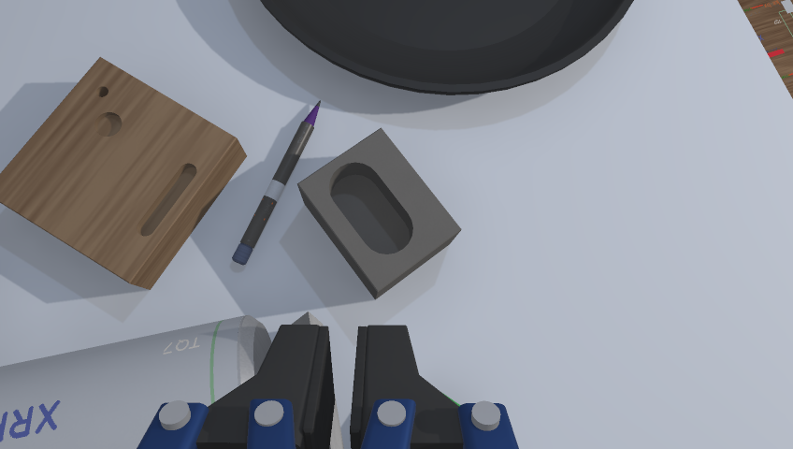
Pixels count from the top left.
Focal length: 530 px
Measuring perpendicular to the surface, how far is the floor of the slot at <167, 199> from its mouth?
5 mm
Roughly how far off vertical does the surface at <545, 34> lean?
75°
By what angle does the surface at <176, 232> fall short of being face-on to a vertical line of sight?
90°
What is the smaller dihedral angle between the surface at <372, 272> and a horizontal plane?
1°
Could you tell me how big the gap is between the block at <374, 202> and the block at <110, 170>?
40 mm
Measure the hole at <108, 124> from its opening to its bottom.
3 mm
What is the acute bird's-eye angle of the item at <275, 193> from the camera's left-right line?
67°
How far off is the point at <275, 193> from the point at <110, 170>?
76 mm
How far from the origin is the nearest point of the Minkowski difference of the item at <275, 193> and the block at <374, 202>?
12 mm
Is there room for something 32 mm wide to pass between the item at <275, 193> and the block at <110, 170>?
no
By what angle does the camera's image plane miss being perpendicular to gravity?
14°
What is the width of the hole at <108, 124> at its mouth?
13 mm
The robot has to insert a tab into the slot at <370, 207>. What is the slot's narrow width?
24 mm
